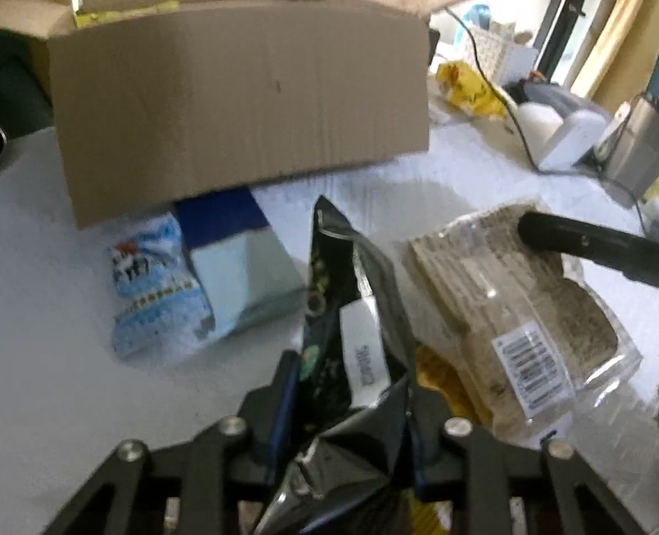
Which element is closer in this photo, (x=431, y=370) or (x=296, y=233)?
(x=431, y=370)

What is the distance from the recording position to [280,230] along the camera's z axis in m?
0.219

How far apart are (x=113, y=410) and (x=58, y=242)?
0.420ft

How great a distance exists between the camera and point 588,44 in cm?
60.3

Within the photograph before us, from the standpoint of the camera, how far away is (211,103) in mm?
163

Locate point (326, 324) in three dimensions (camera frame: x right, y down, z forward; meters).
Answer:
(-0.001, 0.017, 0.105)

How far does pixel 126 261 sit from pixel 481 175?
30.7cm

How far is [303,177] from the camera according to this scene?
0.850ft

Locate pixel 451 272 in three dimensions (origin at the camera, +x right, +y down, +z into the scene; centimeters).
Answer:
(5.9, 0.2, 16.0)

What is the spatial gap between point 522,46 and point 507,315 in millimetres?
461

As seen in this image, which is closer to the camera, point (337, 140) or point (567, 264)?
point (567, 264)

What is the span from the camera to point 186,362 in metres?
0.153

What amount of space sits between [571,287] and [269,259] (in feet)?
0.523

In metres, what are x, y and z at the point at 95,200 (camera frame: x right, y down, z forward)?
(-0.123, -0.036, 0.149)

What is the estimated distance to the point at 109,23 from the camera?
0.111 meters

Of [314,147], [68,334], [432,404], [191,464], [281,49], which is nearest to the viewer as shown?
[191,464]

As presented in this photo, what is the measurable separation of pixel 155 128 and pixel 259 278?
98 millimetres

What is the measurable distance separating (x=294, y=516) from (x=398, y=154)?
0.248 m

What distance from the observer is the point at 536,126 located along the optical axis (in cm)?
30.5

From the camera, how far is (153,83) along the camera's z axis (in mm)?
141

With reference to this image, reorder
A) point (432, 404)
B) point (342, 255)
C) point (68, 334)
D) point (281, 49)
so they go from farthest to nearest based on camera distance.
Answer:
point (281, 49) > point (68, 334) > point (342, 255) > point (432, 404)

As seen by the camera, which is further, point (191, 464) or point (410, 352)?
point (410, 352)

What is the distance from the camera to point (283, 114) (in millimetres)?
189
